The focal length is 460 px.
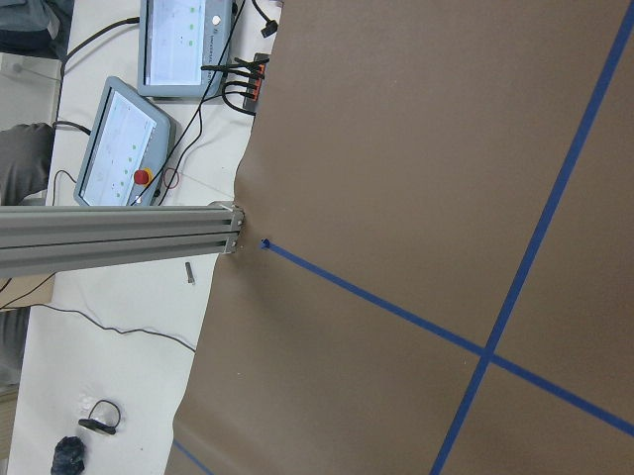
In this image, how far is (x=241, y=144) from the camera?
0.802m

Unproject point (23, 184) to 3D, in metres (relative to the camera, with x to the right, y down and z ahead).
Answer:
(-0.769, -0.135, 1.192)

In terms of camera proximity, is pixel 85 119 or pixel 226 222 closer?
pixel 226 222

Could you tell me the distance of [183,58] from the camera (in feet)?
2.721

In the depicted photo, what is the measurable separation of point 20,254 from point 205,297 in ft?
1.516

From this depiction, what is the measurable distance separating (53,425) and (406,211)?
1.171 metres

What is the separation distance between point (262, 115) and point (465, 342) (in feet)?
1.310

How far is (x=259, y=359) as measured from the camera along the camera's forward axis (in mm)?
671

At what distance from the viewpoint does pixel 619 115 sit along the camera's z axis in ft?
1.382

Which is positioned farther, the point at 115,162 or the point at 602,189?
the point at 115,162

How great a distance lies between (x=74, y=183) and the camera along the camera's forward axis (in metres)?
1.085

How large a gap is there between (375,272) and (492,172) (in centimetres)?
17.8

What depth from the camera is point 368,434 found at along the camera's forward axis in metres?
0.582

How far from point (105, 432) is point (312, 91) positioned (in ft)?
3.054

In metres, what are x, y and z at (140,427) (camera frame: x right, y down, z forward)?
(-0.392, 0.423, 1.008)

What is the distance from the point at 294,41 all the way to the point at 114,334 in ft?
2.560

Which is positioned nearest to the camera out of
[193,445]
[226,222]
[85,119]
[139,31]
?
[226,222]

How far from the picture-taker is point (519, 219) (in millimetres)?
473

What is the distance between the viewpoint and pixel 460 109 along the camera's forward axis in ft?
1.634

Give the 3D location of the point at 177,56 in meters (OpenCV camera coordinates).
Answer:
(-0.256, -0.328, 0.837)

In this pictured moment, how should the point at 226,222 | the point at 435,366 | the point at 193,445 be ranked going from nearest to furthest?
1. the point at 435,366
2. the point at 226,222
3. the point at 193,445

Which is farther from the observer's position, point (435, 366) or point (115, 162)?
point (115, 162)

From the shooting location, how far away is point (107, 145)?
961 millimetres
